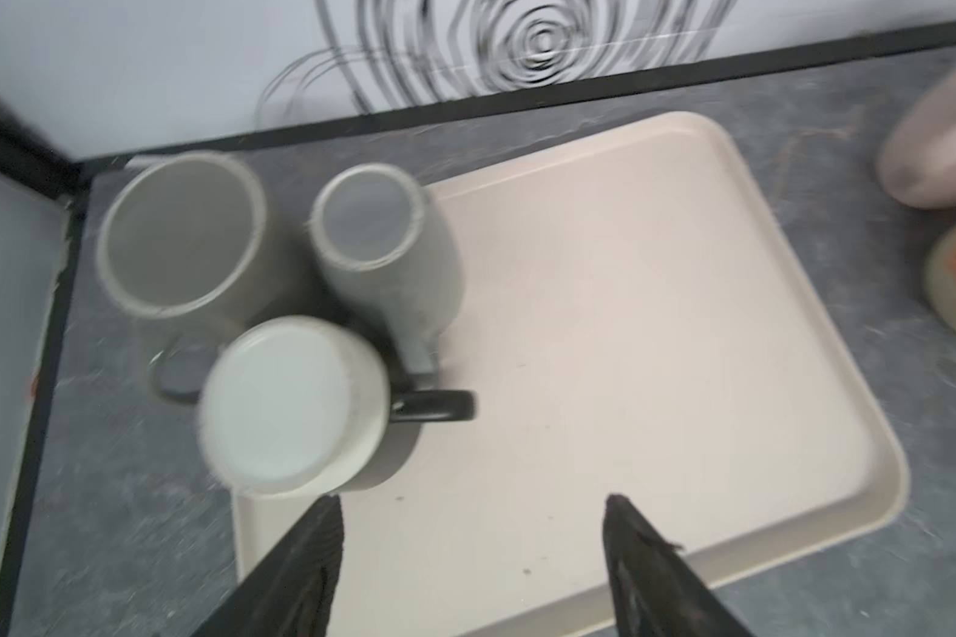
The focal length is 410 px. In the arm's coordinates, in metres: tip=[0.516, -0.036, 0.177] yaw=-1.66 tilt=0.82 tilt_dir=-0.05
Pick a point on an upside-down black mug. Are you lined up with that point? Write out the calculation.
Upside-down black mug: pixel (298, 402)
Spot straight below the gripper: (480, 470)
Error right in the picture: about -0.073 m
Error up in the picture: about 0.031 m
Picture right, in the arm's axes = (cos(yaw), sin(yaw)) = (cos(-1.66), sin(-1.66)) = (-0.089, -0.996)
Picture up, in the arm's axes = (-sin(yaw), cos(yaw)) = (0.996, -0.089)
Move = error right * picture right + error up * picture up = -0.073 * (-0.089, -0.996) + 0.031 * (0.996, -0.089) = (0.037, 0.070) m
Goal = tip + move = (0.516, -0.036) + (0.037, 0.070) = (0.553, 0.034) m
Distance to move = sqrt(0.037^2 + 0.070^2) = 0.079 m
Lined up (within 0.02 m)? 0.079 >= 0.02, so no
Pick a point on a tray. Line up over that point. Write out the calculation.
Tray: pixel (650, 320)
Spot straight below the gripper: (480, 470)
Error right in the picture: about 0.115 m
Error up in the picture: about 0.086 m
Picture right, in the arm's axes = (cos(yaw), sin(yaw)) = (cos(-1.66), sin(-1.66)) = (-0.089, -0.996)
Picture up, in the arm's axes = (-sin(yaw), cos(yaw)) = (0.996, -0.089)
Move = error right * picture right + error up * picture up = 0.115 * (-0.089, -0.996) + 0.086 * (0.996, -0.089) = (0.075, -0.122) m
Goal = tip + move = (0.516, -0.036) + (0.075, -0.122) = (0.591, -0.158) m
Distance to move = sqrt(0.075^2 + (-0.122)^2) = 0.143 m
Lined up before moving (within 0.02 m)? 0.143 >= 0.02, so no
